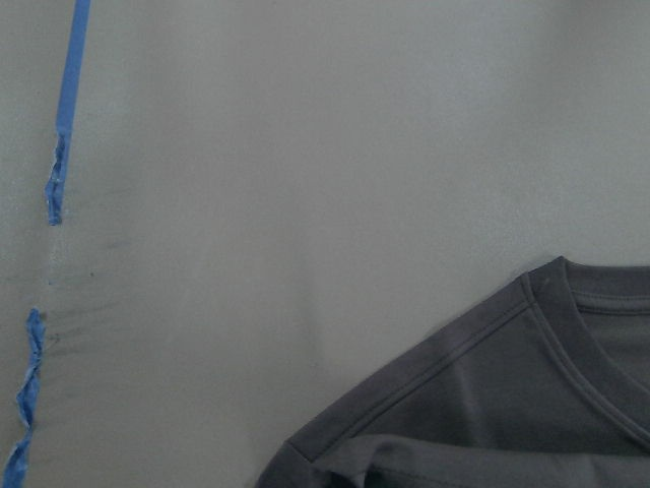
depth from camera for the surface at x=610, y=223
Roughly is fine. Spell it out.
twenty-five centimetres
camera to the surface at x=259, y=158 distance pls
Roughly is fine. Spell it out.
twenty-six centimetres
Is the surface at x=540, y=473 further away from the camera than the surface at x=622, y=145?
nope
how far away is the surface at x=127, y=117 from the camera in this shot
Roughly is fine. Spell it out.
twenty-seven centimetres
I'd like the distance from the camera to the surface at x=481, y=326. Roughly is fine. Spell it out.
twenty-three centimetres
